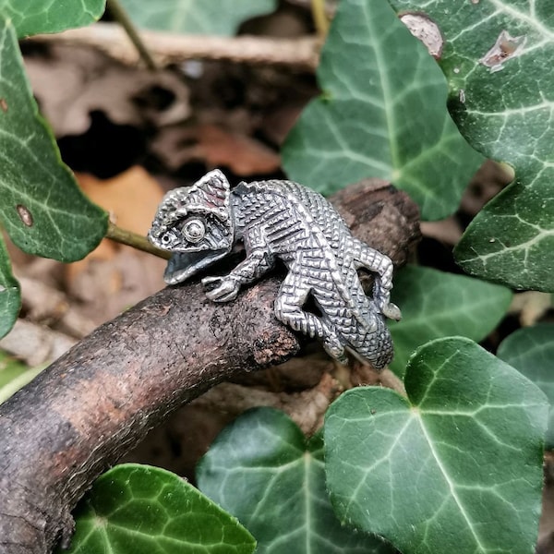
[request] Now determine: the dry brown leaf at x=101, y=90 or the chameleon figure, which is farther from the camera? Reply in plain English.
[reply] In terms of distance to the camera, between the dry brown leaf at x=101, y=90 and the chameleon figure the larger belongs to the dry brown leaf.
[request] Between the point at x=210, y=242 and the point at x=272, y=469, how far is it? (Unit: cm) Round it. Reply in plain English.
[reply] Between the point at x=272, y=469 and the point at x=210, y=242, the distance is 3 centimetres.
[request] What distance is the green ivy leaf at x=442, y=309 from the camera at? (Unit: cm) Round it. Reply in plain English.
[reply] Relative to the camera, the green ivy leaf at x=442, y=309 sits at a depth of 14 centimetres.
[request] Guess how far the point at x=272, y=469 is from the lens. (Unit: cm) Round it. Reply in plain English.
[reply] The camera is separated from the point at x=272, y=469 by 12 centimetres.
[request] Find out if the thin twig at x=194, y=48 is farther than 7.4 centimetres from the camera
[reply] yes
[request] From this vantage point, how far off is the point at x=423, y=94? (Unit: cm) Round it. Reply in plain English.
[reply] The estimated depth of the point at x=423, y=94 from the camera is 14 centimetres.
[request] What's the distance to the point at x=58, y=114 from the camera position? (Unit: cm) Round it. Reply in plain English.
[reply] The range from the camera to the point at x=58, y=114 is 17 centimetres.
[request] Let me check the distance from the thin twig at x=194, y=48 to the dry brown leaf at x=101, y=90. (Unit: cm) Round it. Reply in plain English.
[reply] The distance separating the thin twig at x=194, y=48 and the dry brown leaf at x=101, y=90 is roughly 2 centimetres.
